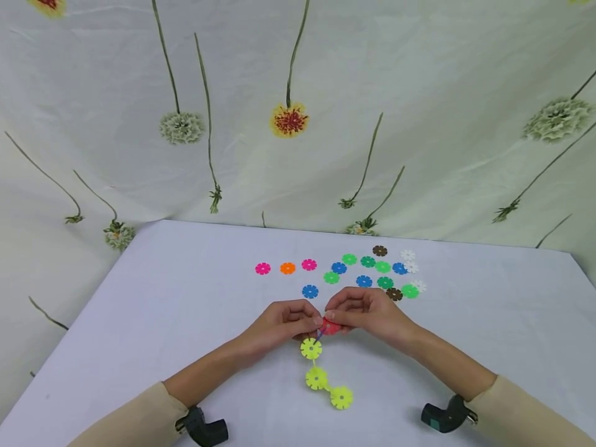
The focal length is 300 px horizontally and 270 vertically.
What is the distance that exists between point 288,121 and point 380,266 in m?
0.383

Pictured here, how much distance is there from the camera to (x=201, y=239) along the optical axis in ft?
2.353

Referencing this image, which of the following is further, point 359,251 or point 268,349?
point 359,251

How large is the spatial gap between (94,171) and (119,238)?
0.705 ft

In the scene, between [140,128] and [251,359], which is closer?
[251,359]

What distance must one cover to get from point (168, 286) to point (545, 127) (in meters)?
0.744

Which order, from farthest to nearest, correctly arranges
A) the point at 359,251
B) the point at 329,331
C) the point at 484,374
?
1. the point at 359,251
2. the point at 329,331
3. the point at 484,374

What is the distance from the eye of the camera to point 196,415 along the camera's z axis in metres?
0.393

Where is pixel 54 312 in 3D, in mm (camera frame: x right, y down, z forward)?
(-441, 178, 536)

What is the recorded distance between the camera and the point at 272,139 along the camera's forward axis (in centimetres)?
54.0

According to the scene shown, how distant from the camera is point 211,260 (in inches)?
26.42

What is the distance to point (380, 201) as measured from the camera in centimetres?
61.2

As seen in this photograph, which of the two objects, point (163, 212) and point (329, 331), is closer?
point (329, 331)

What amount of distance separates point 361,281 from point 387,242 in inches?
5.44

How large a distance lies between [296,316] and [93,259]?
455mm

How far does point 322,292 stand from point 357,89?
0.409 m

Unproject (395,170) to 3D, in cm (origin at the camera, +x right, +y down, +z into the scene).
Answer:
(17.2, -10.5, 53.1)

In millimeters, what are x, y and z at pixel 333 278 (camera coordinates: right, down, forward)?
(75, 128, 635)

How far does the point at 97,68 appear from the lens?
0.433 metres

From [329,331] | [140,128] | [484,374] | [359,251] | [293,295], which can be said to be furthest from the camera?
[359,251]

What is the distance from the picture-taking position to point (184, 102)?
485 mm

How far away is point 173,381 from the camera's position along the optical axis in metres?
0.385

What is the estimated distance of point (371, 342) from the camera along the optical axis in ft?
1.641
